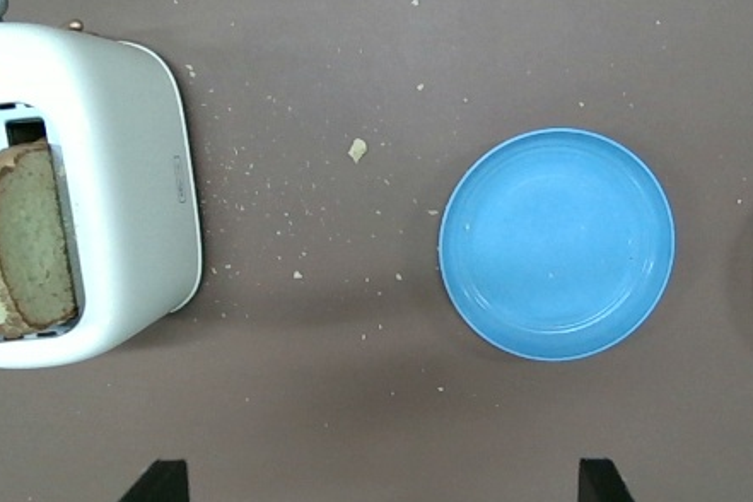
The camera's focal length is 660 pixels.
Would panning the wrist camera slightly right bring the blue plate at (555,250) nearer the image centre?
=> yes
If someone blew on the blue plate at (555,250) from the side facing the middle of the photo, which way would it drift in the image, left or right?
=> right
